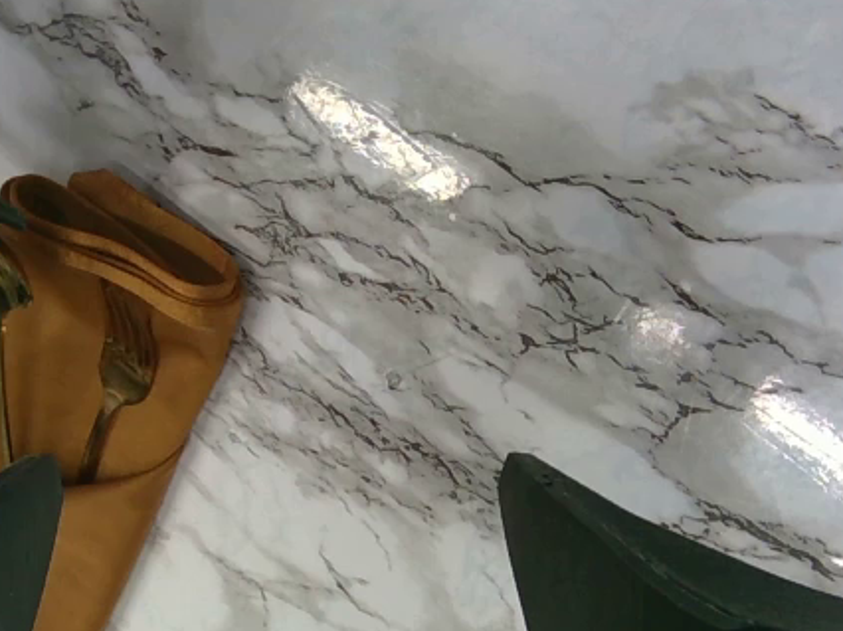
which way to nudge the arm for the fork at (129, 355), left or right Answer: left
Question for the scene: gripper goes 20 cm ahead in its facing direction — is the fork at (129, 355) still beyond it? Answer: no
